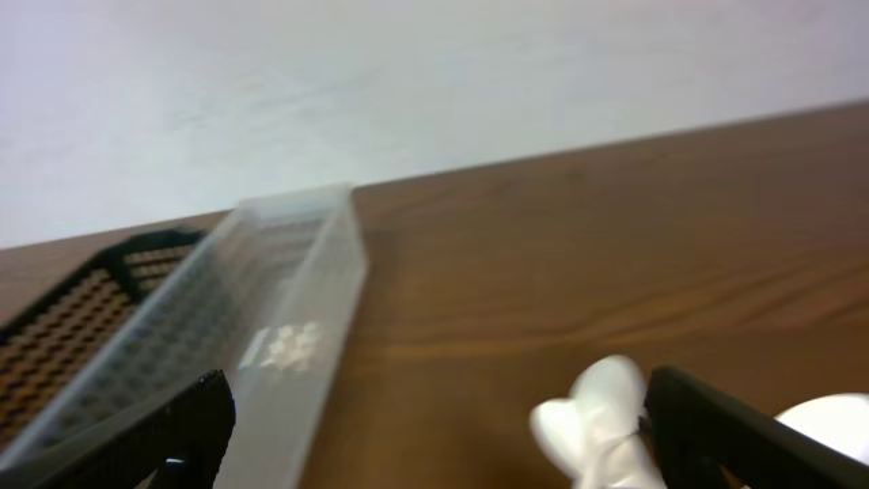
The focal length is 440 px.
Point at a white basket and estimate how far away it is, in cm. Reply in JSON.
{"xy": [246, 314], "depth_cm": 40.9}
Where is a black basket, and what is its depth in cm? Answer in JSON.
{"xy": [52, 338], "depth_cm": 35.4}
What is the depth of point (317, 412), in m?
0.307
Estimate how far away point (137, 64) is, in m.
0.564
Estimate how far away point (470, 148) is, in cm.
59.7
